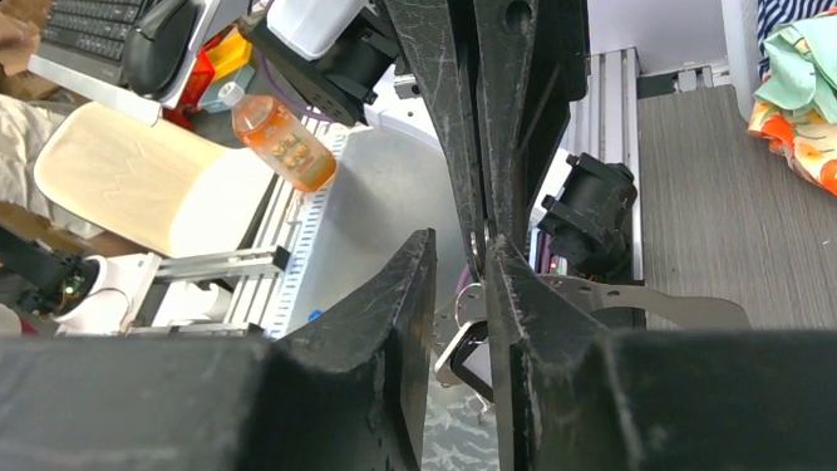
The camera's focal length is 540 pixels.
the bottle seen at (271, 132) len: 20.2 centimetres
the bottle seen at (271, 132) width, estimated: 7.4 centimetres
